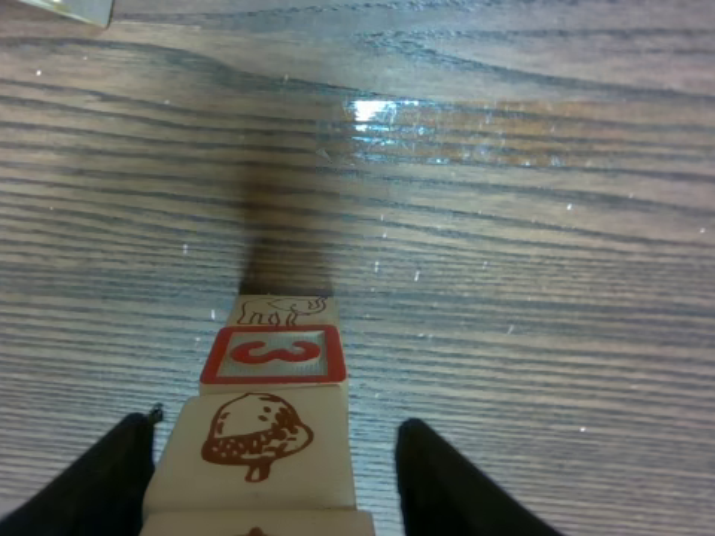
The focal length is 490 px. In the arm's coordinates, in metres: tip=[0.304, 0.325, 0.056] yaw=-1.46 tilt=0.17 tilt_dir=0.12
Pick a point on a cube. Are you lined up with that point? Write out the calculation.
Cube: pixel (256, 456)
Where the gripper would land: (288, 325)
Gap right in the picture: about -0.005 m
Gap up in the picture: about 0.011 m (measured parallel to the ground, though from here the point appears below the landing spot)
Picture right, in the arm's axes = (cos(yaw), sin(yaw)) = (cos(-1.46), sin(-1.46)) = (0.111, -0.994)
Picture up, in the arm's axes = (-sin(yaw), cos(yaw)) = (0.994, 0.111)
Move = gap right * picture right + gap up * picture up = -0.005 * (0.111, -0.994) + 0.011 * (0.994, 0.111) = (0.010, 0.006) m
Goal = tip + move = (0.304, 0.325) + (0.010, 0.006) = (0.314, 0.331) m
Length of the move = sqrt(0.010^2 + 0.006^2) = 0.012 m
Lined up (within 0.02 m)? 0.012 < 0.02, so yes
